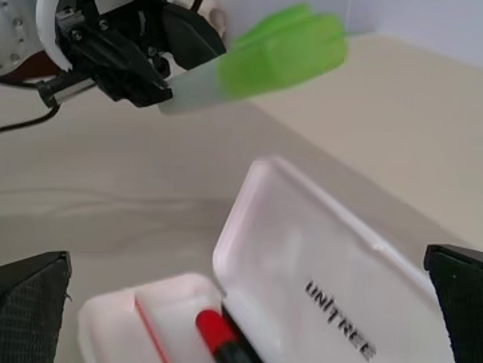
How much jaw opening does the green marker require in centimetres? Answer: Approximately 2.2 centimeters
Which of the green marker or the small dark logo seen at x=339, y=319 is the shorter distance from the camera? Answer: The green marker
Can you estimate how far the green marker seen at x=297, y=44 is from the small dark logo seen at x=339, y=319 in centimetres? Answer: Approximately 13.3 centimeters
